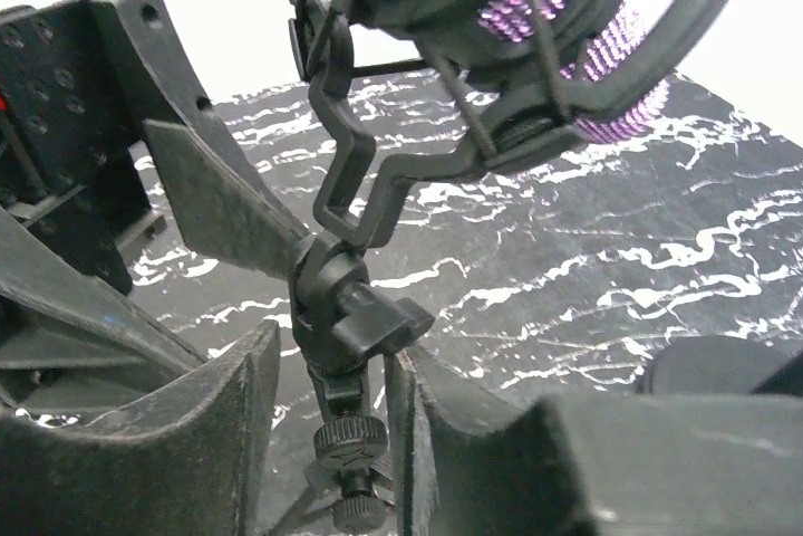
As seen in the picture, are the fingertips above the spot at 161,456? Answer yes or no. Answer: Yes.
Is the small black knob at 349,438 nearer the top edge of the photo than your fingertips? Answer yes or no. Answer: No.
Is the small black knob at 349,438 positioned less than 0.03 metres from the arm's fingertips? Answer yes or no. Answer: No.
